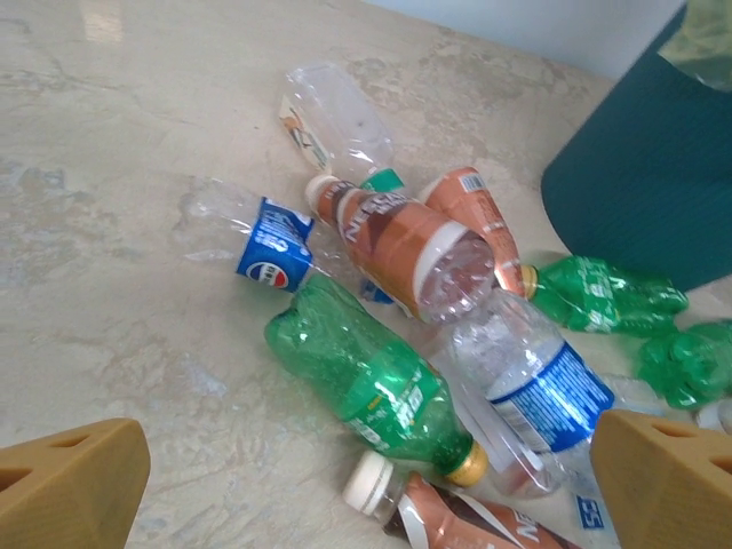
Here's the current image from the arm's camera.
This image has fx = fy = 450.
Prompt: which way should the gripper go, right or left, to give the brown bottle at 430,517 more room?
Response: left

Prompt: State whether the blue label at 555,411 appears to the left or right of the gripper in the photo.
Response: right

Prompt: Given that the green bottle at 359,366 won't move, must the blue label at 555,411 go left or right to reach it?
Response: left

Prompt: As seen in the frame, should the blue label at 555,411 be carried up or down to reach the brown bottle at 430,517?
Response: down

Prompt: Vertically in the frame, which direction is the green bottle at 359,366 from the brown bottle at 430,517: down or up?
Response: up

